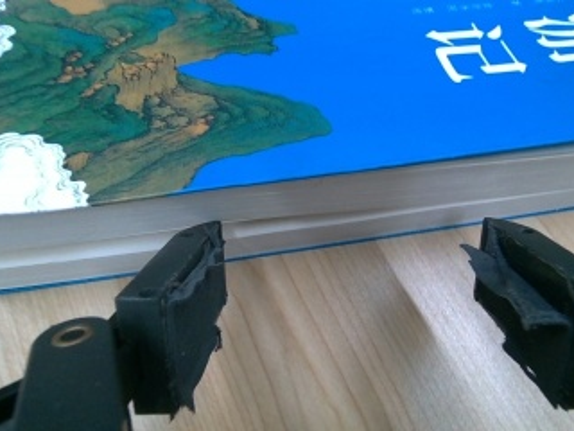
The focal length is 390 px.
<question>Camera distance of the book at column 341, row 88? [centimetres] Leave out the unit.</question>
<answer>12.5</answer>
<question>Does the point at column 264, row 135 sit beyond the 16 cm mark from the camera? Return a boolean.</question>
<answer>False</answer>
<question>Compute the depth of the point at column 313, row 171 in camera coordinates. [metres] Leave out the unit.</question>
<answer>0.110</answer>
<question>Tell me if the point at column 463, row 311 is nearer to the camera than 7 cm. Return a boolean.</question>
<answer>False</answer>
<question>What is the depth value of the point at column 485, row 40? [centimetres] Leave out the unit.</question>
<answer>13.4</answer>
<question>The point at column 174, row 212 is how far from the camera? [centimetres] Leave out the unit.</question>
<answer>9.4</answer>
